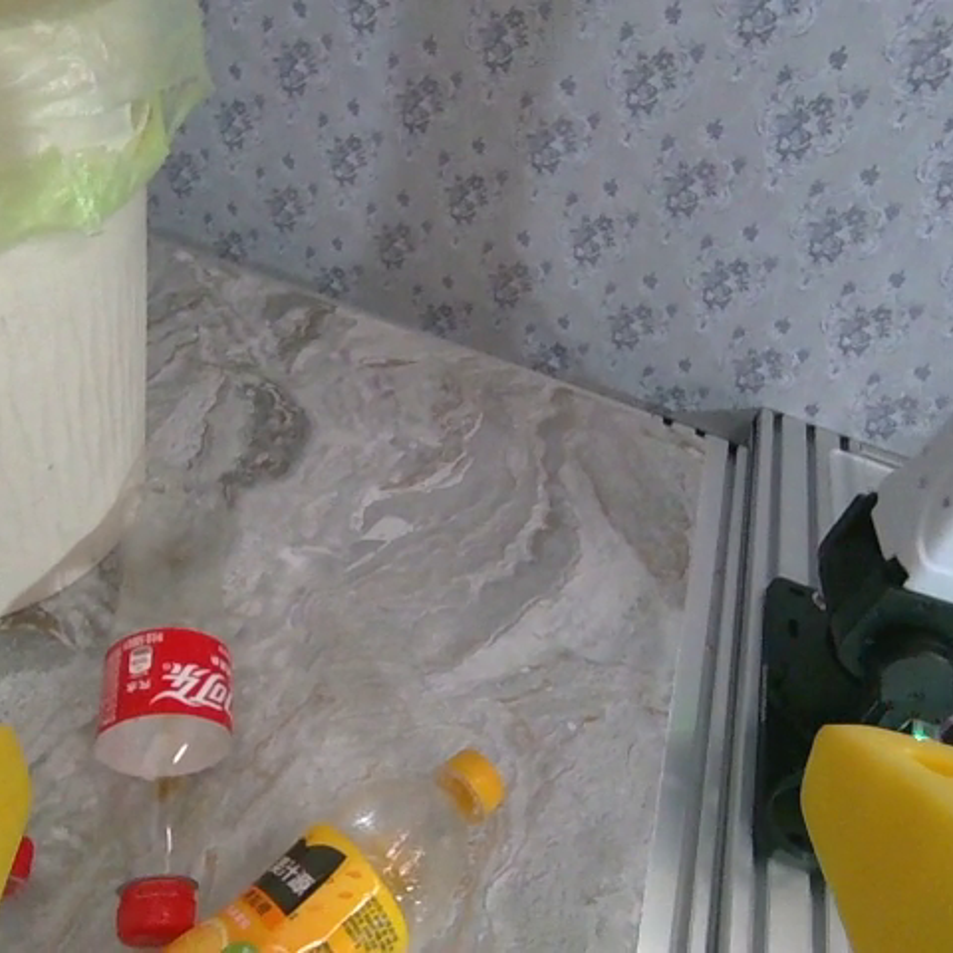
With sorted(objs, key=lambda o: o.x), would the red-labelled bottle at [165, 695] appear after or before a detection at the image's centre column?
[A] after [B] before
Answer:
[B]
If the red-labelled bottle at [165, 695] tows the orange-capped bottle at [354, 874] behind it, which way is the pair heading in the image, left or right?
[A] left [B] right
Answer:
[A]
